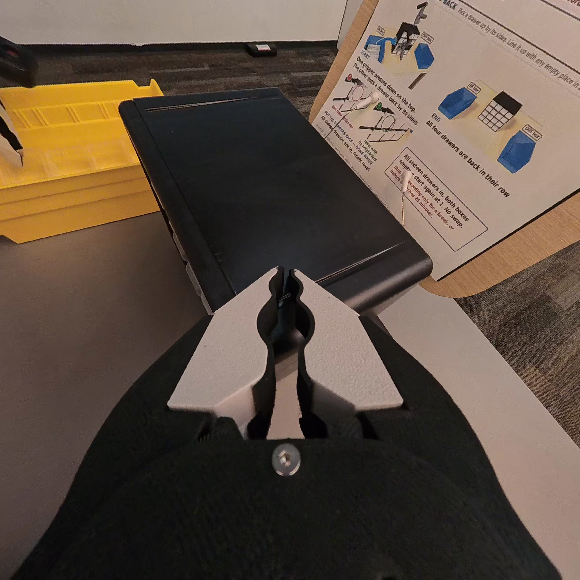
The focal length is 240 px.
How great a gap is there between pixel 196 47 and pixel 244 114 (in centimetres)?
296.3

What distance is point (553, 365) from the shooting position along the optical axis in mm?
1252

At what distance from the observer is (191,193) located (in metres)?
0.177

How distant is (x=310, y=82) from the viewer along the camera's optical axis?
228.5 cm

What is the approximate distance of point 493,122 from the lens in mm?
216

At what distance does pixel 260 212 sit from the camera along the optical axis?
7.06 inches

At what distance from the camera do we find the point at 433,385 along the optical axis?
0.227ft

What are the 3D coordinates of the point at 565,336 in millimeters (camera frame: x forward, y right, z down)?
(1347, 1522, 258)

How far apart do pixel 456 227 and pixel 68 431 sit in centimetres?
47.4

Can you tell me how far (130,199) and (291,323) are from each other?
37.9 centimetres

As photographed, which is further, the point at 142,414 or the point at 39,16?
the point at 39,16

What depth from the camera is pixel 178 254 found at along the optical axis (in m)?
0.395

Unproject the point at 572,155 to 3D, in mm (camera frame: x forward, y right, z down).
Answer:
(186, 216, -103)

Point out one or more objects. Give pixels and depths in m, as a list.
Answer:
- grey table [78,314]: 0.329 m
- instruction board [455,110]: 0.235 m
- bin [72,175]: 0.307 m

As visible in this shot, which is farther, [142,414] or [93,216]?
[93,216]

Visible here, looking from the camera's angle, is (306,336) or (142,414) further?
(306,336)

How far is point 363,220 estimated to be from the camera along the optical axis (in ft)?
0.635

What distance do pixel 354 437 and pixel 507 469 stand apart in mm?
435
